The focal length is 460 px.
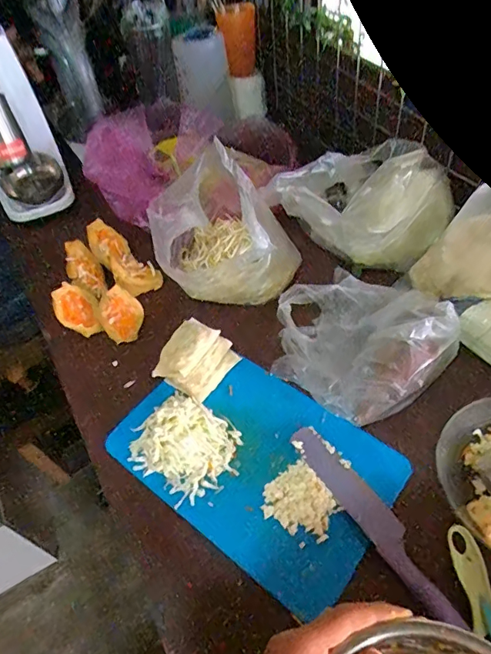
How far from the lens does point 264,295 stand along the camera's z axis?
629 millimetres

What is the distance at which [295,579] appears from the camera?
43.9 centimetres

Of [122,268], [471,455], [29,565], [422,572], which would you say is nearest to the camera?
[422,572]

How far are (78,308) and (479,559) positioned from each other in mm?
538

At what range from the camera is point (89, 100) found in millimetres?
872

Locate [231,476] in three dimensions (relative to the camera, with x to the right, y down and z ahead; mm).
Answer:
(-15, 158, 491)

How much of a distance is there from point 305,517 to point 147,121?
77.0cm

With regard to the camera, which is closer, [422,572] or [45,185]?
[422,572]

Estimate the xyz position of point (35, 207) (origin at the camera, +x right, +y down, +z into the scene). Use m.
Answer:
(-0.356, -0.203, 0.788)

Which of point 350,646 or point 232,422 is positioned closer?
point 350,646

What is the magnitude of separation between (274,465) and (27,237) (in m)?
0.63

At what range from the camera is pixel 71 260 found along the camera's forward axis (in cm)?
65.8

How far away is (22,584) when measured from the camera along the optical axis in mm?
1256

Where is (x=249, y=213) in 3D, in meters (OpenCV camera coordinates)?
(0.005, -0.130, 0.529)

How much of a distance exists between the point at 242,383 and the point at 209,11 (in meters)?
0.71

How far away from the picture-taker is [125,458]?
1.688ft

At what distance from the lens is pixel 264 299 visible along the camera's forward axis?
637 millimetres

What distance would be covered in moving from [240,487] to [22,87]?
2.400 ft

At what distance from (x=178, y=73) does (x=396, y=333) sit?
672 mm

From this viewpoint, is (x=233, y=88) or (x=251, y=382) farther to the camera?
(x=233, y=88)

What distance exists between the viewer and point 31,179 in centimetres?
79.4

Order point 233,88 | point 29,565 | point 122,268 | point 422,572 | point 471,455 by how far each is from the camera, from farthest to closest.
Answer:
point 29,565 → point 233,88 → point 122,268 → point 471,455 → point 422,572

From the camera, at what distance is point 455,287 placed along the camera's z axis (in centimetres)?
56.4
